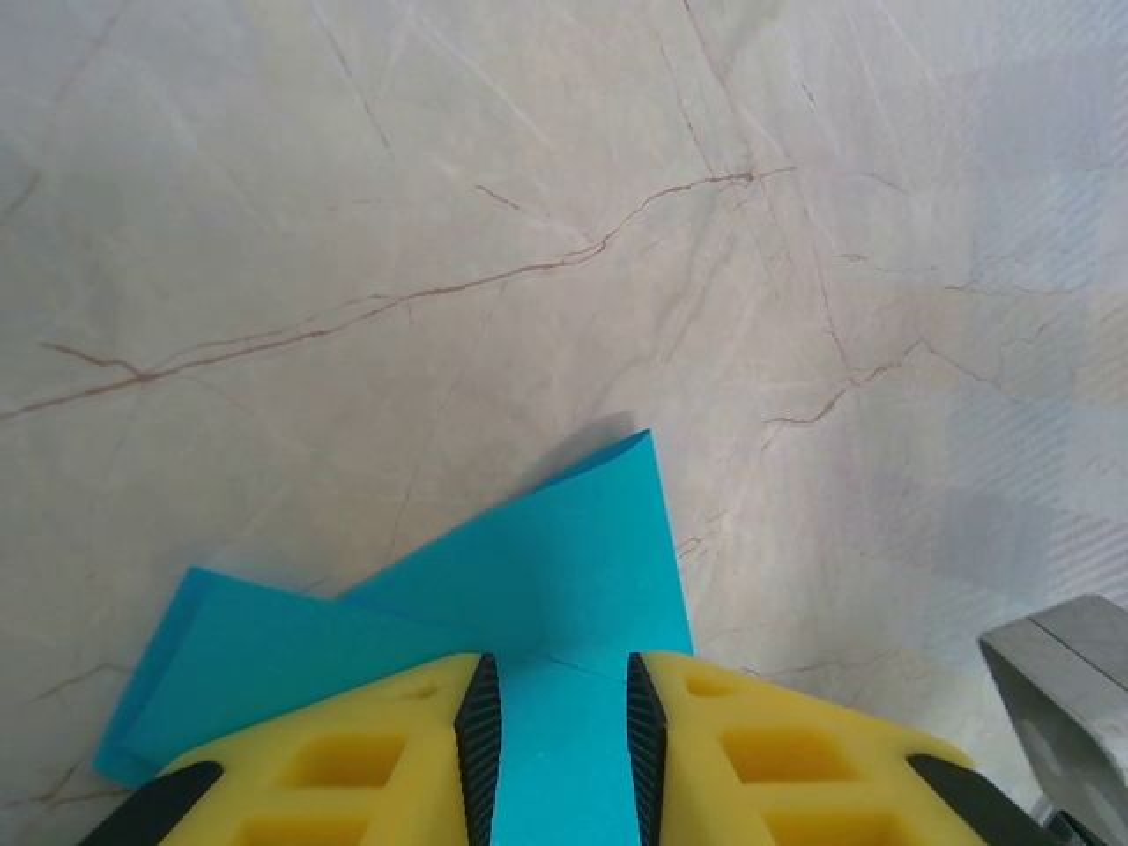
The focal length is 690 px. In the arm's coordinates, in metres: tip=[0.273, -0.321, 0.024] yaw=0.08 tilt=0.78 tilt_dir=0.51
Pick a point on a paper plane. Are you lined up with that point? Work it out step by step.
Paper plane: at (529, 564)
Spot straight below the gripper: (528, 669)
Error right in the picture ≈ 0.000 m
Error up in the picture ≈ 0.015 m
Picture right, in the arm's axes = (cos(yaw), sin(yaw)) = (cos(0.08), sin(0.08)) = (0.997, 0.080)
Picture up, in the arm's axes = (-sin(yaw), cos(yaw)) = (-0.080, 0.997)
Move = error right × picture right + error up × picture up = 0.000 × (0.997, 0.080) + 0.015 × (-0.080, 0.997) = (-0.001, 0.015) m
Target = tip + move = (0.273, -0.321) + (-0.001, 0.015) = (0.272, -0.306) m
Length of the move = √((-0.001)² + 0.015²) = 0.015 m
Lined up (within 0.02 m)? 0.015 < 0.02, so yes
